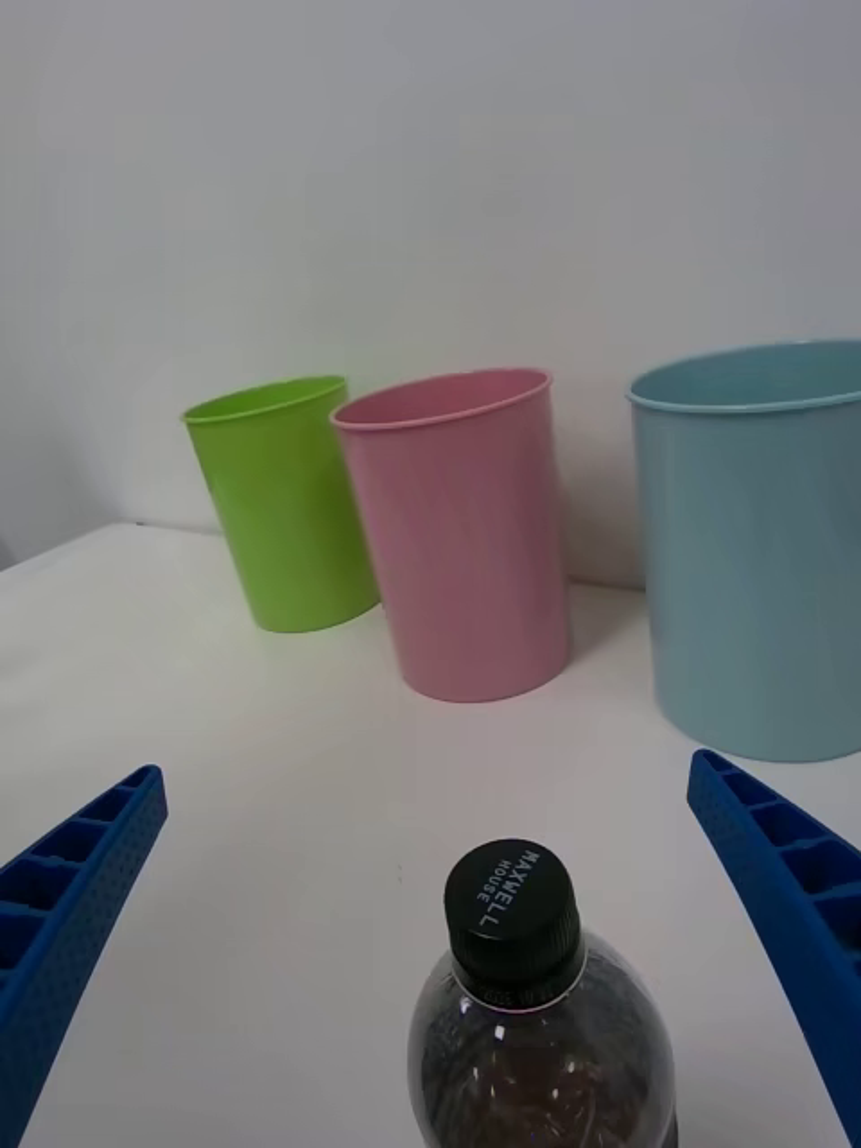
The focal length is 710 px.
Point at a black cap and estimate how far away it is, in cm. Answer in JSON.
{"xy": [515, 915], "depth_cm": 15.2}
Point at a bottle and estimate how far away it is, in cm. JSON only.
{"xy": [539, 1052], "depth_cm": 15.9}
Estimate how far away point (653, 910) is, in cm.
35.3
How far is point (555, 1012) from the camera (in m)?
0.16
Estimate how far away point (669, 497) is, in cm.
39.6
